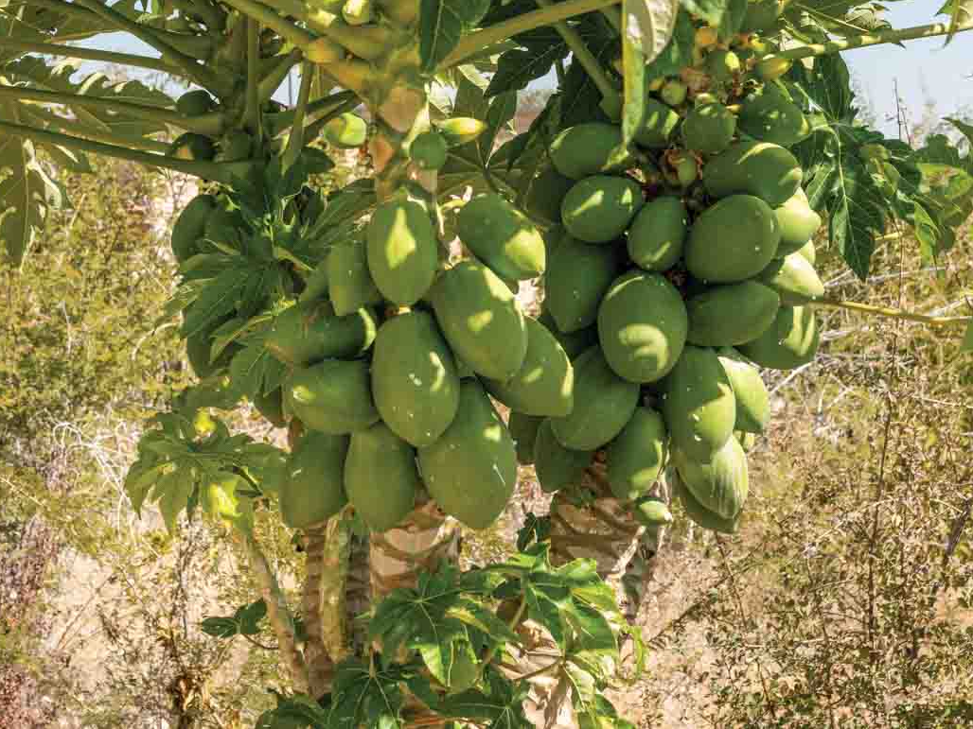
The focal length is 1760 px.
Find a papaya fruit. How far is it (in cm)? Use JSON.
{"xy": [471, 461], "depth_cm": 208.0}
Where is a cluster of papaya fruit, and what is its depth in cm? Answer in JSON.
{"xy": [680, 282], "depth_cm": 234.1}
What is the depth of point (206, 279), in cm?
254.1
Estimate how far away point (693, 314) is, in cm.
229.0
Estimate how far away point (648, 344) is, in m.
2.187
